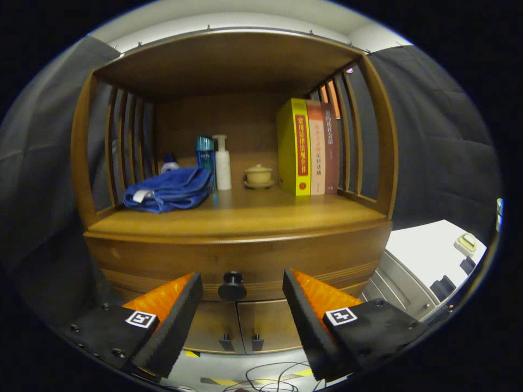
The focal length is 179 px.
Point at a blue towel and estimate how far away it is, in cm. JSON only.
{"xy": [168, 189], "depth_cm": 34.1}
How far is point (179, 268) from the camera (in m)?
0.237
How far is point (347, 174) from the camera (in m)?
0.371
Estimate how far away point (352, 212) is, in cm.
27.4
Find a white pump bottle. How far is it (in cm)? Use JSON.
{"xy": [222, 162], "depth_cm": 51.7}
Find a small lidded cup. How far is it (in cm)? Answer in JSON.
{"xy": [259, 175], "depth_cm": 49.2}
